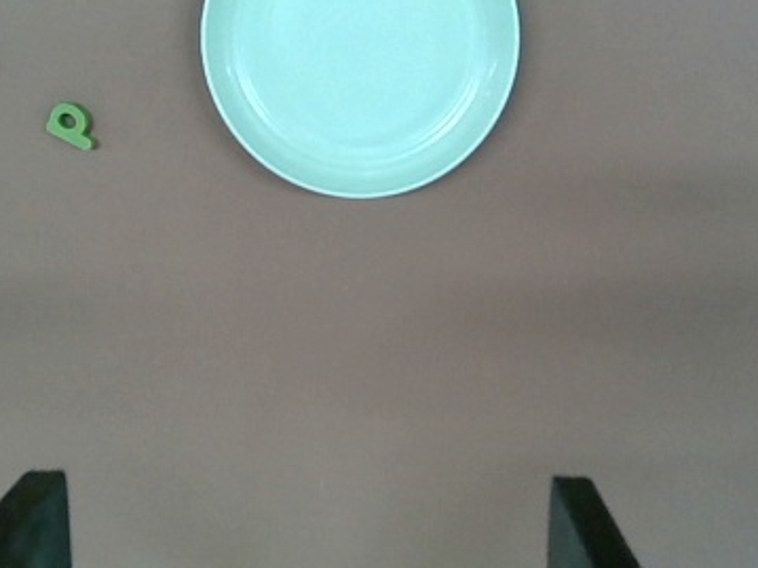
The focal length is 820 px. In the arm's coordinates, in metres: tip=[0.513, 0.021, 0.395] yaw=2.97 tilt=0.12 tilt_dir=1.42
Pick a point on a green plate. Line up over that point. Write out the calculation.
Green plate: pixel (359, 34)
Spot straight below the gripper: (346, 148)
Offset right in the image: about 0.010 m
Offset up in the image: about 0.074 m
Image right, in the arm's axes = (cos(yaw), sin(yaw)) = (cos(2.97), sin(2.97)) = (-0.985, 0.171)
Image up, in the arm's axes = (-sin(yaw), cos(yaw)) = (-0.171, -0.985)
Move = offset right * image right + offset up * image up = 0.010 * (-0.985, 0.171) + 0.074 * (-0.171, -0.985) = (-0.023, -0.071) m
Goal = tip + move = (0.513, 0.021) + (-0.023, -0.071) = (0.490, -0.050) m
Length of the move = sqrt((-0.023)^2 + (-0.071)^2) = 0.075 m
Lined up already (within 0.02 m)? 0.075 >= 0.02, so no
